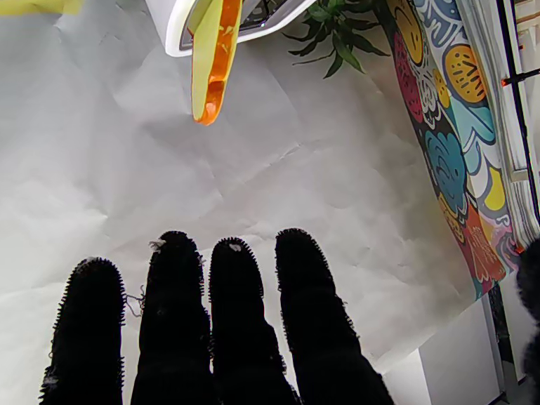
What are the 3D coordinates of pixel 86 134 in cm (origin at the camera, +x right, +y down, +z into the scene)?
(-39.4, -14.6, 81.3)

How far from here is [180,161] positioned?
90.1 cm

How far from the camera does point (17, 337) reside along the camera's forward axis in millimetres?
718

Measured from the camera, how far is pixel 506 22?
1.223 metres

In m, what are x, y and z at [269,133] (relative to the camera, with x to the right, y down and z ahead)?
(-0.003, -0.171, 0.957)

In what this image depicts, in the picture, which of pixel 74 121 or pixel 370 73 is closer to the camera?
pixel 74 121

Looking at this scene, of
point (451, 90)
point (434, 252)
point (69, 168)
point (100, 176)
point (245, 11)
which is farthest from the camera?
point (451, 90)

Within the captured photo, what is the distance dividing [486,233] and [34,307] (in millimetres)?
1253

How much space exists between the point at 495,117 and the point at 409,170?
392mm

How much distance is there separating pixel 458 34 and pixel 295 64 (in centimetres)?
58.2

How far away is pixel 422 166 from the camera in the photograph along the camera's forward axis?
3.775ft

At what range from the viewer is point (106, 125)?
84.5 cm

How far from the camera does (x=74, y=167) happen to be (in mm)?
791

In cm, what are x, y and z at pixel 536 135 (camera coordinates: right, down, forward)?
(151.7, -38.5, 221.9)

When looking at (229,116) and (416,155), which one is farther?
(416,155)

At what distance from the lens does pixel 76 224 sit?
79.3 centimetres

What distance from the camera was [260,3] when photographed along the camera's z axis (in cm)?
30.7

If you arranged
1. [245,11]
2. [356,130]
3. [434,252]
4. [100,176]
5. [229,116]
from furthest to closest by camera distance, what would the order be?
[434,252] > [356,130] > [229,116] > [100,176] > [245,11]

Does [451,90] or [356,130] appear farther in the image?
[451,90]

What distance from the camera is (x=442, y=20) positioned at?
1198 mm

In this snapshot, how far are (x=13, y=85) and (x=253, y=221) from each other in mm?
553

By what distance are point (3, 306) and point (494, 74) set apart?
1441 millimetres

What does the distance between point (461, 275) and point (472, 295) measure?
7.3 centimetres
